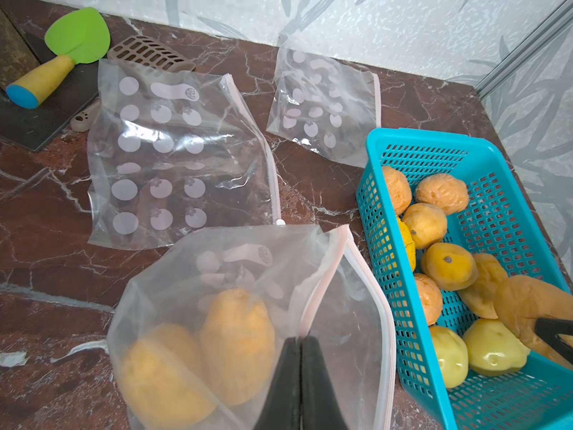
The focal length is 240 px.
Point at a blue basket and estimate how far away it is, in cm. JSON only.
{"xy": [545, 396], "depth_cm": 28.3}
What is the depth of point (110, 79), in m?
0.320
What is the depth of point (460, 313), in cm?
38.0
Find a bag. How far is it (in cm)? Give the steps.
Pixel: (182, 163)
Opposite edges: (182, 71), (184, 235)
Span in the image = sqrt((184 - 182)**2 + (235 - 71)**2) = 164 px
Real span ~ 23.4 cm
Distance from the camera = focal length * real span / span in the image = 240 * 23.4 / 164 = 34.2 cm
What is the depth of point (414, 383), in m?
0.274
